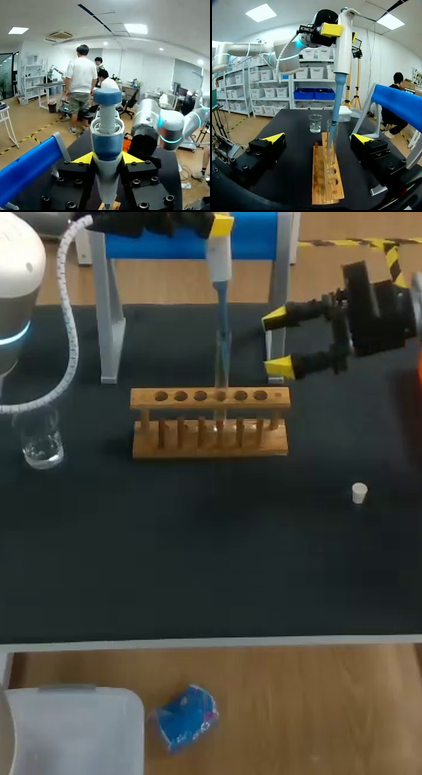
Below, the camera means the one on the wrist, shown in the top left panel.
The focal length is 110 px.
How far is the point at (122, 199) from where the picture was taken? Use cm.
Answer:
30.2 centimeters.
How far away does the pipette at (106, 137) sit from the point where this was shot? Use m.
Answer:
0.074 meters.
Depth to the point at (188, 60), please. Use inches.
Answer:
135.1 inches.
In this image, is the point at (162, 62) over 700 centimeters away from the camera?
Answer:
Nope.
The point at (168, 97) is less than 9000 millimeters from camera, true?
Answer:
Yep.
